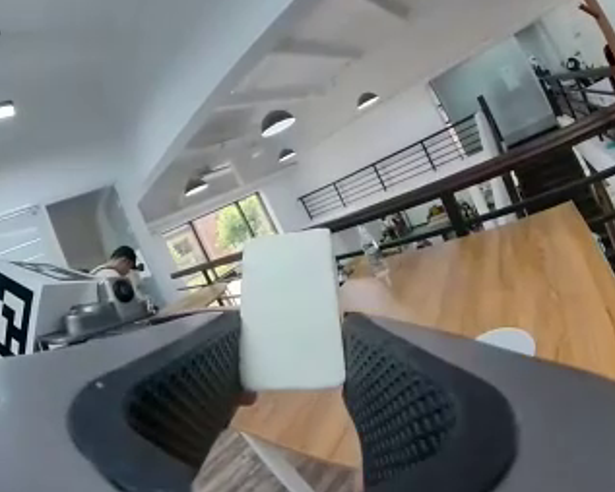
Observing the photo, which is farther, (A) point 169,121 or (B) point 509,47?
(B) point 509,47

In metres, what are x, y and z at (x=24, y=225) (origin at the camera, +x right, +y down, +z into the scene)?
(-2.839, -0.042, 2.242)

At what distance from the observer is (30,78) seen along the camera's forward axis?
5.749ft

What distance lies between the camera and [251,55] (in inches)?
54.59

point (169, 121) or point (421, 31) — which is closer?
point (169, 121)

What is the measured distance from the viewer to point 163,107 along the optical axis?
2058 millimetres

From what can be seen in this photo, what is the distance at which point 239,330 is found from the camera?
0.111 meters

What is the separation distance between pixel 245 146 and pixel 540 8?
248.96 inches

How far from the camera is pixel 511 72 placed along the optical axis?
14.176 feet

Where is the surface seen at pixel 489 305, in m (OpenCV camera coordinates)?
(0.467, 0.169, 0.712)

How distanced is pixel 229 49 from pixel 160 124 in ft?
3.808

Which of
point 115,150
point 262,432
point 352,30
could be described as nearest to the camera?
point 262,432

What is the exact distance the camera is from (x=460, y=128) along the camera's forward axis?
5.220 meters

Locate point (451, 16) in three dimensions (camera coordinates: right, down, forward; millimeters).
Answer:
(2746, -4024, 3989)

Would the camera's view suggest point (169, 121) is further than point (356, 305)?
Yes

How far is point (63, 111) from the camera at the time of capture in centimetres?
231.7

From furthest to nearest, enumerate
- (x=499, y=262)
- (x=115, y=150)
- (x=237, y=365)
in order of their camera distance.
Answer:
(x=115, y=150), (x=499, y=262), (x=237, y=365)

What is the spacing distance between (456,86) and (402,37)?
1.488 meters

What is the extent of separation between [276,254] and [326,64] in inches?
220.16

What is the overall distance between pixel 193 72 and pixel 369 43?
15.136ft

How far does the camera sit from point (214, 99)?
5.698 feet

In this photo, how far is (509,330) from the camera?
57.8cm

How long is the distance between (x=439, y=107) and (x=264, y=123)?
3834 mm
